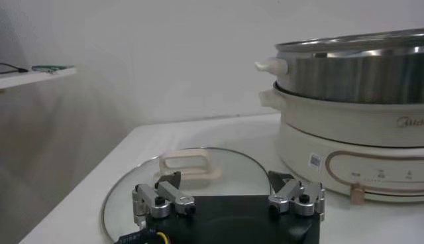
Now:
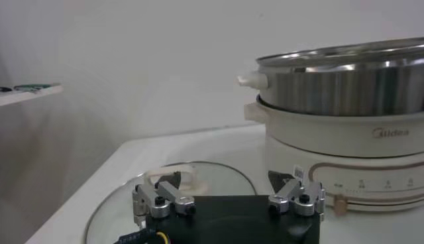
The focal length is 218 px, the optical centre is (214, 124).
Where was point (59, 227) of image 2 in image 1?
[76, 204]
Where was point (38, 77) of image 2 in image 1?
[52, 60]
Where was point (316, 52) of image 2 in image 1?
[337, 40]
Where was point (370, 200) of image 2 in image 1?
[387, 190]
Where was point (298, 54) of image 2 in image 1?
[318, 42]
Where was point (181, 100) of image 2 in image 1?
[193, 86]
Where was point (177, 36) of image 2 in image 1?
[191, 21]
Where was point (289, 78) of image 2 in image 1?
[310, 63]
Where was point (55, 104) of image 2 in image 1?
[68, 87]
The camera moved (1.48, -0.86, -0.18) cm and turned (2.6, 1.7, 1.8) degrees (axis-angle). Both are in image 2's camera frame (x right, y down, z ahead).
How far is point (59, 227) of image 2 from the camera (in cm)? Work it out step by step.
Match in image 1: (76, 204)
Lens distortion: small
Corrected for the turn = (76, 204) rotated by (-2.6, -1.7, -1.8) degrees = (67, 222)
Shift in x = 67 - 59 = 8 px, too small to triangulate
Estimated depth ≈ 36.7 cm
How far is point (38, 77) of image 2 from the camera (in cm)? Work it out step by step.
Match in image 1: (52, 60)
Lens distortion: small
Corrected for the turn = (52, 60) rotated by (-2.6, -1.7, -1.8) degrees = (42, 75)
Shift in x = 42 - 38 = 4 px, too small to triangulate
Estimated depth ≈ 67.2 cm
